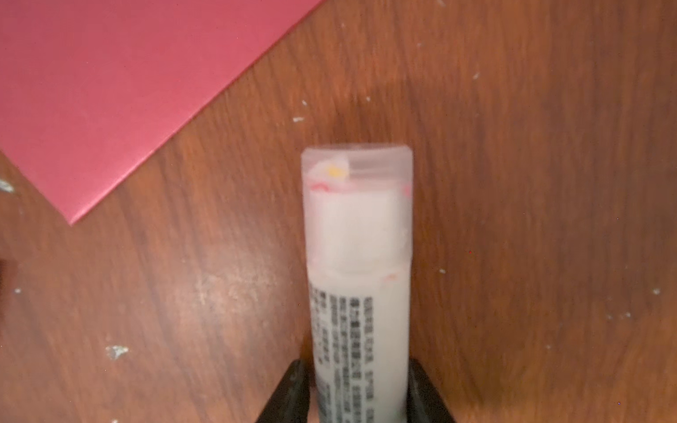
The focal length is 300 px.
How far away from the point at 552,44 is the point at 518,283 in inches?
2.34

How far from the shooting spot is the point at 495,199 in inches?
3.10

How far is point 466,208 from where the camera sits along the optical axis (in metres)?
0.08

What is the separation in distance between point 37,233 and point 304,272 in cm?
7.6

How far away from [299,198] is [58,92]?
64mm

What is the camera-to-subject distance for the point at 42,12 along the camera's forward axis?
7.5 centimetres

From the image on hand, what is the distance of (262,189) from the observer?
8.3 centimetres

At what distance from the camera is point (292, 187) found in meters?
0.08

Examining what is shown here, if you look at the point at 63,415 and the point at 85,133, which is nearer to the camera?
the point at 85,133

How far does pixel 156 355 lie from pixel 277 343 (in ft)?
0.12

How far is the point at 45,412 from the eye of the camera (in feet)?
0.35

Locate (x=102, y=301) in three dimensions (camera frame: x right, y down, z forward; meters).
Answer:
(-0.070, 0.025, 0.094)

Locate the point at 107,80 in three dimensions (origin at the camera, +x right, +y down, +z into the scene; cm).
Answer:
(-5.7, -3.0, 7.8)

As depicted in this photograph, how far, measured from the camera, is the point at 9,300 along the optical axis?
0.10 m

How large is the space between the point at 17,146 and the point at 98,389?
72 mm

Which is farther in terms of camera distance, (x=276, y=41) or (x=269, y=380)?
(x=269, y=380)

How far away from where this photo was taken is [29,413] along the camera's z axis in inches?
4.18

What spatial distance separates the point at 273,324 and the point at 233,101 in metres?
0.06

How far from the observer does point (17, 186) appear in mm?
87

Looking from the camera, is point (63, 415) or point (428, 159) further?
point (63, 415)

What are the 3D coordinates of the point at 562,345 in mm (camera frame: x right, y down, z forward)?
(69, 38, 88)
